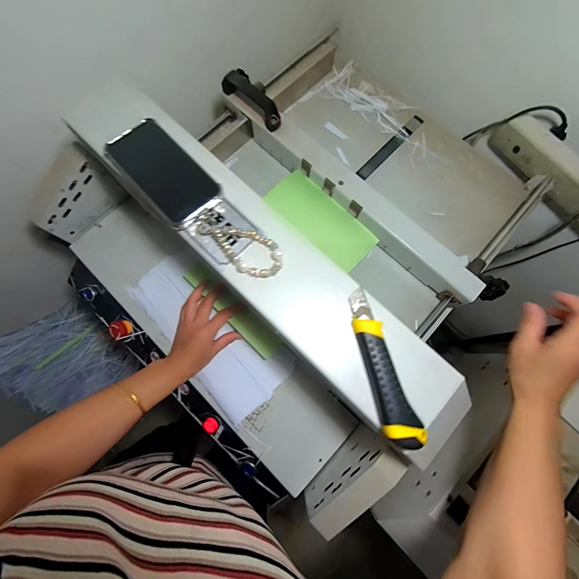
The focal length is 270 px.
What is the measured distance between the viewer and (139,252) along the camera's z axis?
1.851ft

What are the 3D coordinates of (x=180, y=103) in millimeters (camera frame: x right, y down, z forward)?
(-206, -352, 516)

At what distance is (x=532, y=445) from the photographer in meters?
0.289

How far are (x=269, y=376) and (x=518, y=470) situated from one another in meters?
0.335

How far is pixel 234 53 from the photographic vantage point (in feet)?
1.768

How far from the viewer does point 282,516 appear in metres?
1.181

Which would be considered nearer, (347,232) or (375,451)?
(375,451)

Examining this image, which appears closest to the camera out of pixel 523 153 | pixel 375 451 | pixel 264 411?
pixel 375 451

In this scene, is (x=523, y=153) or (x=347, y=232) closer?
(x=347, y=232)

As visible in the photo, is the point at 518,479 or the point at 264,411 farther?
the point at 264,411

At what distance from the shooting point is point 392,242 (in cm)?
50.8

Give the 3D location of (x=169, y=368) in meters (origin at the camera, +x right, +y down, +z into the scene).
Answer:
(-0.184, 0.121, 0.419)

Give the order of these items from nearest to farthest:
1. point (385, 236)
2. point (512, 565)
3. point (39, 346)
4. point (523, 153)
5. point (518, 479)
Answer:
point (512, 565) < point (518, 479) < point (385, 236) < point (523, 153) < point (39, 346)

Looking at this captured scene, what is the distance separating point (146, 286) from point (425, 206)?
1.884 feet

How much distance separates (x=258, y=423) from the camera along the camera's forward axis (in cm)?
45.7

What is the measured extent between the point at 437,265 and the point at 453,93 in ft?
1.603

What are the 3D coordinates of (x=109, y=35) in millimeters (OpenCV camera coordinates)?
(-234, -330, 355)

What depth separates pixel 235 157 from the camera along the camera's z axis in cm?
57.5

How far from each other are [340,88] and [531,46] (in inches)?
15.43

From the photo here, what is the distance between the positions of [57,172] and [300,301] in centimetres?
44.7

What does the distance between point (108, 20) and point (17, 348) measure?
99.0cm

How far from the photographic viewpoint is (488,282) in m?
0.481

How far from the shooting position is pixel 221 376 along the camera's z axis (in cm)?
47.0
